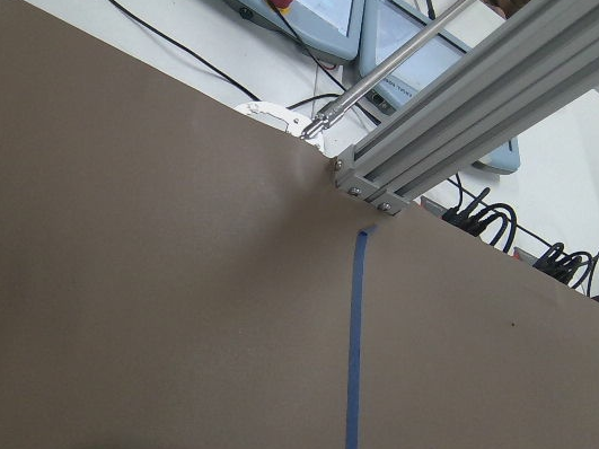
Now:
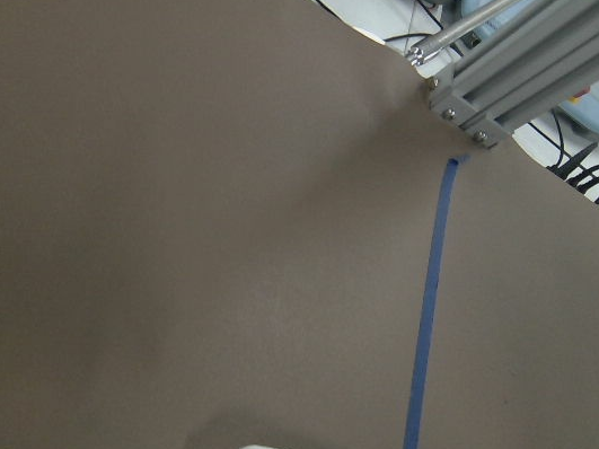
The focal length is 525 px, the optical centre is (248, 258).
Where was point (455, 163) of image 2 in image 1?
[364, 234]
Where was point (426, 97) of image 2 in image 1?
[333, 177]
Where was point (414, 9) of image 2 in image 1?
[317, 72]
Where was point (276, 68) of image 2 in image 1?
[192, 173]
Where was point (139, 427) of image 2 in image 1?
out of view
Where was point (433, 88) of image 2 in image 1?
[338, 169]
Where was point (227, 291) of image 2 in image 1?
[166, 403]
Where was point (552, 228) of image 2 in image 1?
[457, 278]
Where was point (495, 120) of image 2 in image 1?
[395, 193]
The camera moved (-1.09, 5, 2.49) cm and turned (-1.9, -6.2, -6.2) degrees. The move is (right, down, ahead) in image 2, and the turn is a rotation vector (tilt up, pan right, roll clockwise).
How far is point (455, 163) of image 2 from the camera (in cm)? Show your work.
Match in image 1: (364, 234)
Lens distortion: small
With the camera's turn undone = (364, 234) rotated by (1.9, 6.2, 6.2) degrees = (428, 232)
Parallax in y = 232 - 163 = 69 px
Pixels from centre = 232 - 258 = -26 px
Depth = (focal length * move down - pixels from centre * move ahead) / parallax = (525 * 5 - (-26) * 2.49) / 69 = (2625 - (-64.74)) / 69 = 2689.74 / 69 = 39.0 cm
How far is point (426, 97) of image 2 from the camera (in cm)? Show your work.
Match in image 1: (333, 177)
Lens distortion: small
With the camera's turn undone = (333, 177) rotated by (1.9, 6.2, 6.2) degrees = (403, 170)
Parallax in y = 170 - 97 = 73 px
Pixels from centre = 170 - 258 = -88 px
Depth = (focal length * move down - pixels from centre * move ahead) / parallax = (525 * 5 - (-88) * 2.49) / 73 = (2625 - (-219.12)) / 73 = 2844.12 / 73 = 39.0 cm
